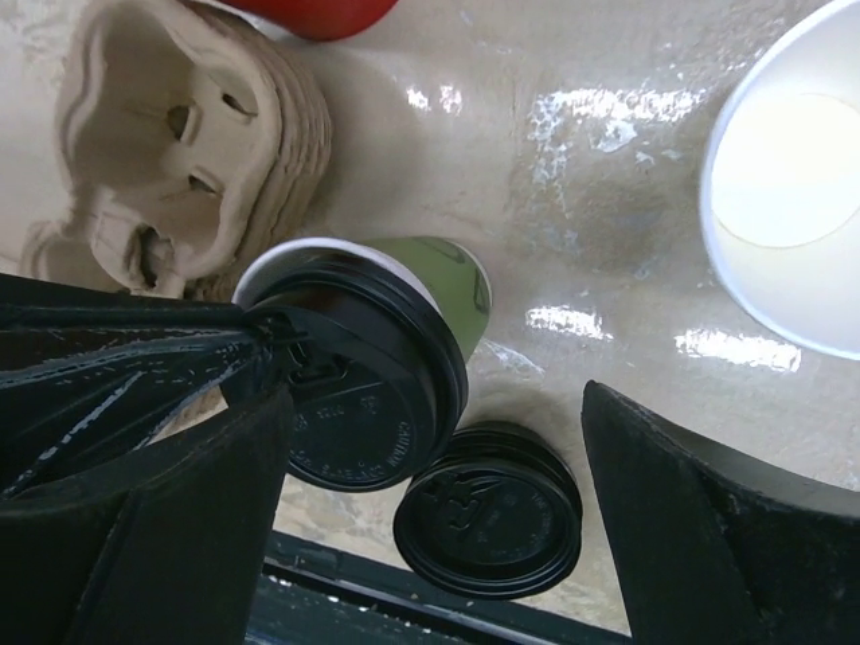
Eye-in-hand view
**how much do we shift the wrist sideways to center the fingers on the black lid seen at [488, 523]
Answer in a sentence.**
The off-center distance of the black lid seen at [488, 523] from the gripper centerline is 2.6 centimetres to the right.

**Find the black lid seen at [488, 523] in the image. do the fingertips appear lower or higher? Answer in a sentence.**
In the image, the fingertips appear higher than the black lid seen at [488, 523].

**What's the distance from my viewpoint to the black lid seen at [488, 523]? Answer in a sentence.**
Along the camera's viewing axis, the black lid seen at [488, 523] is 27.4 centimetres out.

